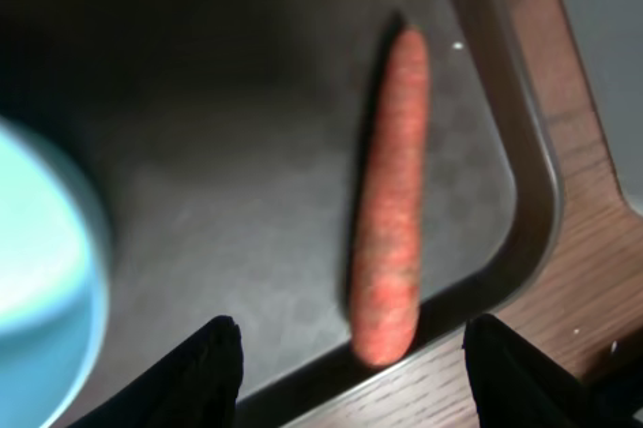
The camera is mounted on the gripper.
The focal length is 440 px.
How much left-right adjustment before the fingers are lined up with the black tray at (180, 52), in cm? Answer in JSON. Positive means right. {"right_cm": -6}
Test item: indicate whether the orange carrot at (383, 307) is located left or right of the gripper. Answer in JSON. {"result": "right"}
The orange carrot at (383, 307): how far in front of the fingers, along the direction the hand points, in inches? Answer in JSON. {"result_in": 2}
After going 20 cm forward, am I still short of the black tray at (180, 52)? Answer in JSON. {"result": false}
